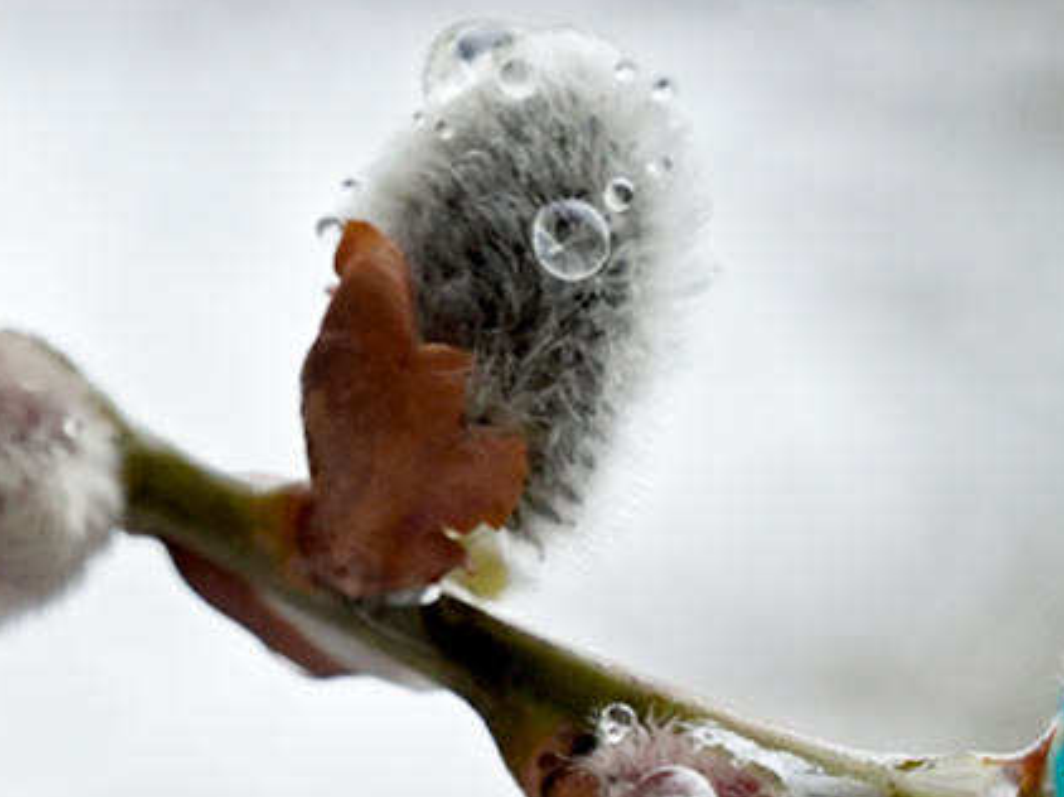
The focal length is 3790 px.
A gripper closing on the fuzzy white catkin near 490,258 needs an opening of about 0.01 meters.
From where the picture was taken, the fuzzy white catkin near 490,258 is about 0.12 meters away.
